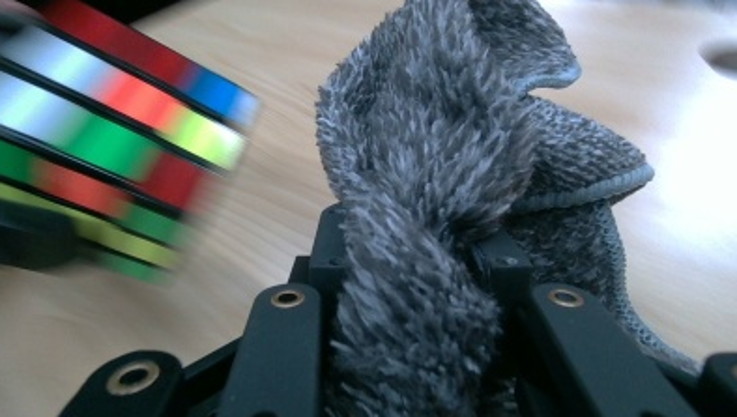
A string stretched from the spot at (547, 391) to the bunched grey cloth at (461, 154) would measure 4.5 cm.
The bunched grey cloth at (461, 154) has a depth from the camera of 8.2 cm.
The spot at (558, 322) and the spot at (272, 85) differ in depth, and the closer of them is the spot at (558, 322).
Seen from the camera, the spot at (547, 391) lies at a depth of 6.3 cm.
